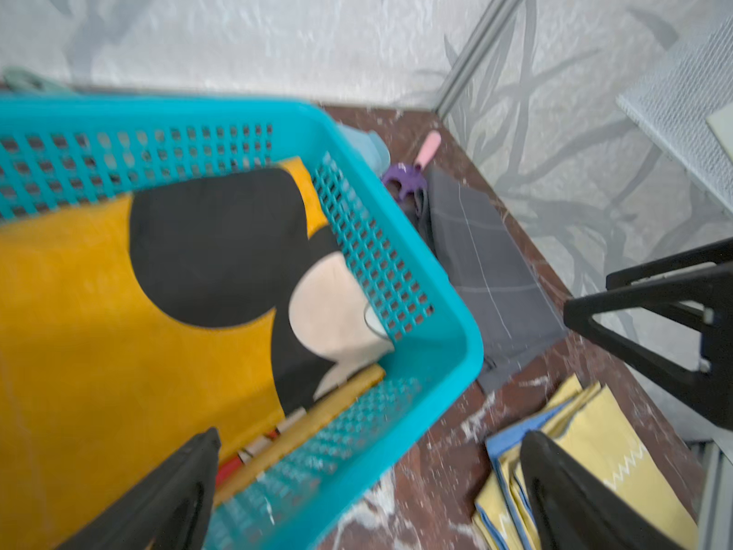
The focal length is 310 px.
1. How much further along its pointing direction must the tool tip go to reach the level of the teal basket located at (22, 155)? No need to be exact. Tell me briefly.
Around 12 cm forward.
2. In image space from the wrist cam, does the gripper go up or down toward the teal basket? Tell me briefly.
Up, toward the teal basket.
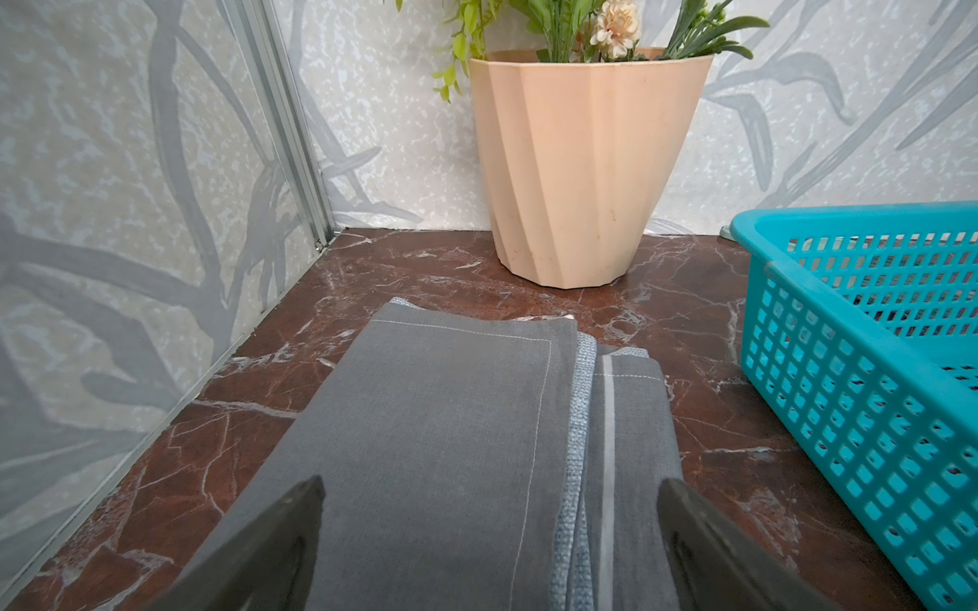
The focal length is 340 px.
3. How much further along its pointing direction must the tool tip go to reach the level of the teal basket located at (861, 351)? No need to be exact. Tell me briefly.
Around 6 cm forward.
